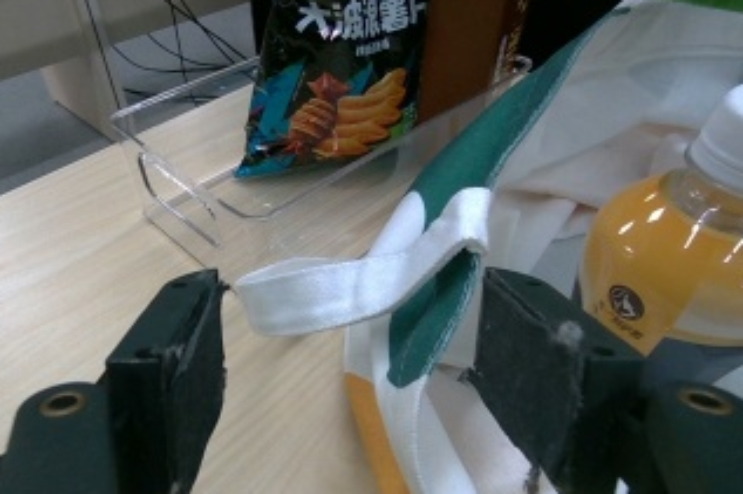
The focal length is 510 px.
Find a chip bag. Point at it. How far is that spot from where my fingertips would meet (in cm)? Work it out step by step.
Where the fingertips would meet: pixel (355, 303), depth: about 11.4 cm
Chip bag: pixel (333, 106), depth: about 34.4 cm
Forward = object depth - fingertip depth = 34.4 - 11.4 = 23.0 cm
Right of the fingertips: about 0.5 cm
Down from the fingertips: about -11.8 cm
Straight-line distance = sqrt(forward^2 + right^2 + down^2) = sqrt(23.0^2 + 0.5^2 + (-11.8)^2) = 25.9 cm
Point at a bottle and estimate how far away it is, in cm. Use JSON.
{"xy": [692, 272], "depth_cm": 13.4}
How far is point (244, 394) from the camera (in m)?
0.26
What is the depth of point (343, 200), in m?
0.32
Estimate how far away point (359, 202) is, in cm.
33.5
